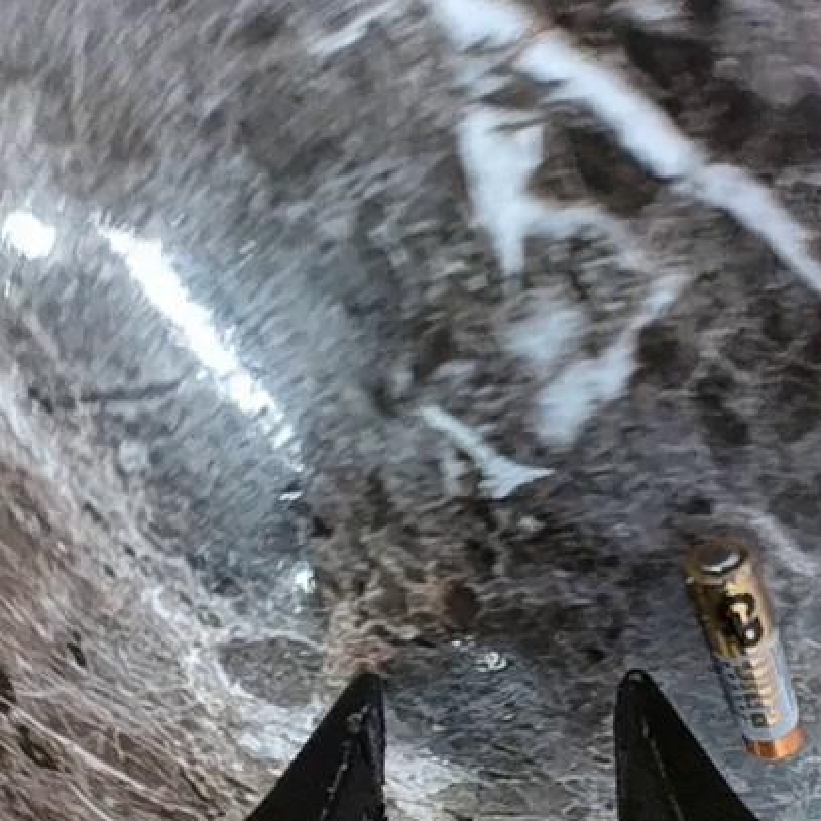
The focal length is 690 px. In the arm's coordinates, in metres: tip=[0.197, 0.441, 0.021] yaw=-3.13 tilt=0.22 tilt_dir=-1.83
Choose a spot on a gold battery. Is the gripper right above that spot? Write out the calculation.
Gold battery: pixel (725, 583)
Going straight down, the gripper lands at: (497, 677)
Error right in the picture ≈ 0.033 m
Error up in the picture ≈ 0.018 m
Picture right, in the arm's axes = (cos(yaw), sin(yaw)) = (cos(-3.13), sin(-3.13)) = (-1.000, -0.012)
Picture up, in the arm's axes = (-sin(yaw), cos(yaw)) = (0.012, -1.000)
Move = error right · picture right + error up · picture up = 0.033 · (-1.000, -0.012) + 0.018 · (0.012, -1.000) = (-0.033, -0.018) m
Target = tip + move = (0.197, 0.441) + (-0.033, -0.018) = (0.164, 0.423) m
Distance to move = √((-0.033)² + (-0.018)²) = 0.038 m
Lined up (within 0.02 m)? 0.038 ≥ 0.02, so no
